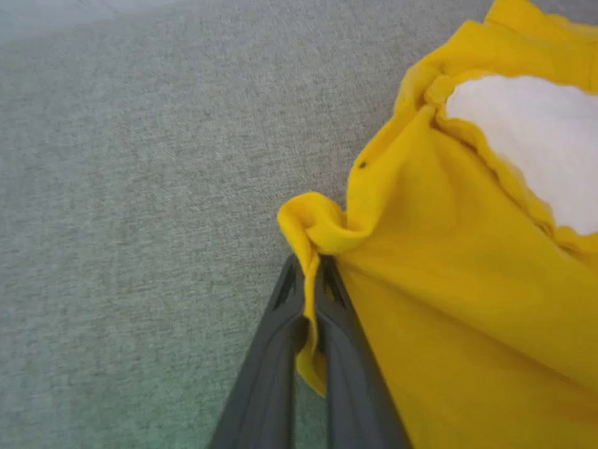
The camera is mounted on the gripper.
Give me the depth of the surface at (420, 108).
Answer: about 0.119 metres
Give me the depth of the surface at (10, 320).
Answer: about 0.106 metres
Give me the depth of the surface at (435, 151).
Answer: about 0.108 metres
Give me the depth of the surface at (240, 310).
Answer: about 0.100 metres
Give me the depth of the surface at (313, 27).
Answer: about 0.150 metres
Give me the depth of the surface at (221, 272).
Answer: about 0.104 metres
